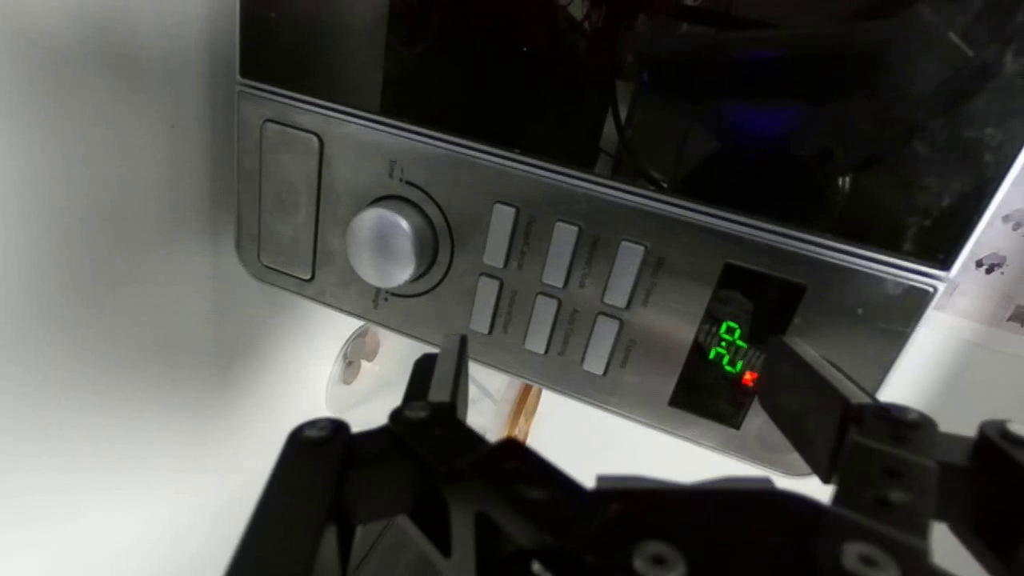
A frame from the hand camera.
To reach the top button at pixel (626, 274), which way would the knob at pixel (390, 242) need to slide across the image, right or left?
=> right
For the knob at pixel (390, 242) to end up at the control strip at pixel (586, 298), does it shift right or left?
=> right
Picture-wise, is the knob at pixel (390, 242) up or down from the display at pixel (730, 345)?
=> up
